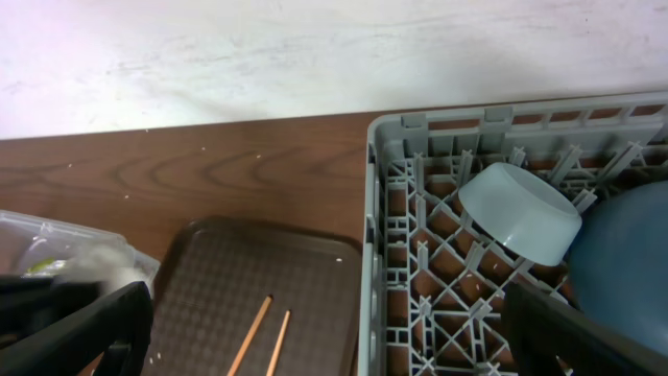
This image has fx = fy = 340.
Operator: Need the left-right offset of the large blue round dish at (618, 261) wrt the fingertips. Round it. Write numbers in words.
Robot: Right by twenty-five centimetres
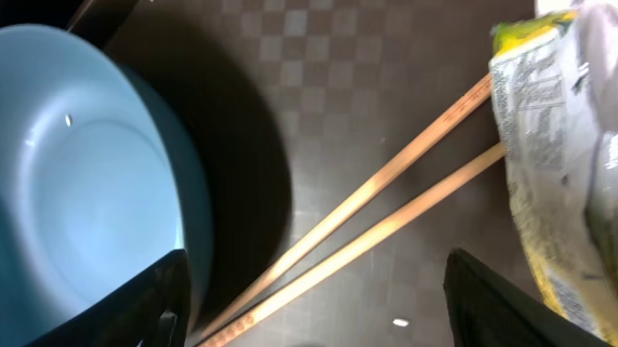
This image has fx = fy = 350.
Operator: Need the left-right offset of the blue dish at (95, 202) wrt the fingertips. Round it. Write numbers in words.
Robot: Left by fourteen centimetres
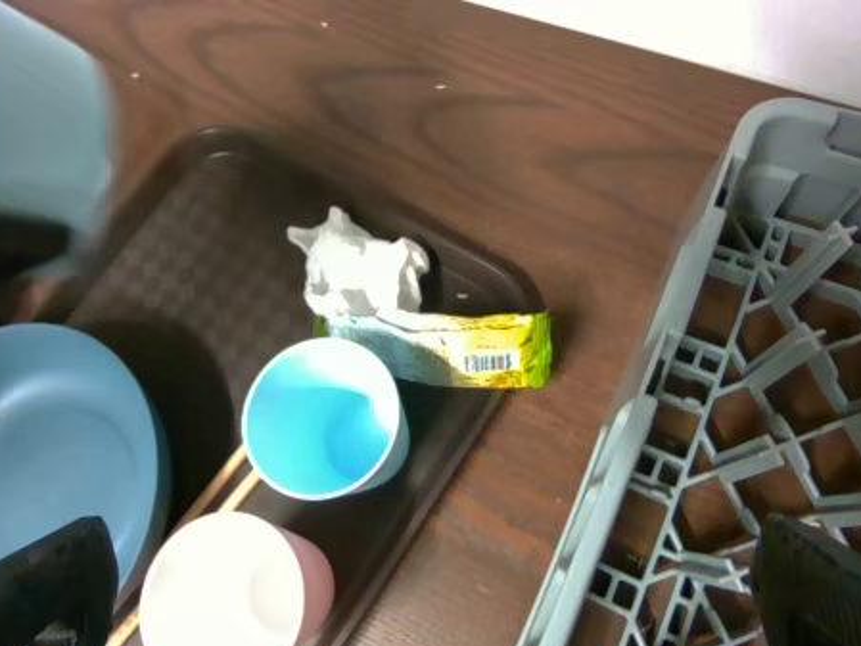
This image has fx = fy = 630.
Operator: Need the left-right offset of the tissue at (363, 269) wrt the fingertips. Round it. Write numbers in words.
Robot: Left by five centimetres
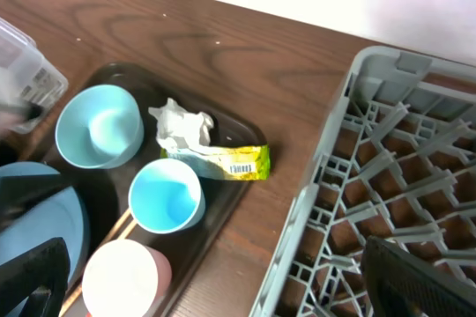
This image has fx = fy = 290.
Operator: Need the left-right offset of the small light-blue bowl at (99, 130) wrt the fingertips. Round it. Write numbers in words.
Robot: Left by eighteen centimetres
